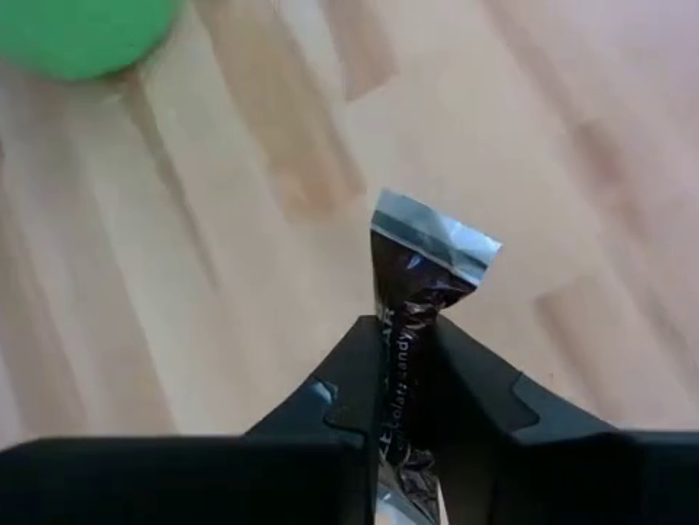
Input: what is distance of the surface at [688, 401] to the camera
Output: ~19.6 cm
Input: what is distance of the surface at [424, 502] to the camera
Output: ~10.0 cm
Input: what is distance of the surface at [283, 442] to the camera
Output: ~3.5 cm
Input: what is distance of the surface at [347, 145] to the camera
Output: ~24.0 cm
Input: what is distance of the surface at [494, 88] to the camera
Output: ~23.2 cm
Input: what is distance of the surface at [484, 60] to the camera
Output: ~23.5 cm
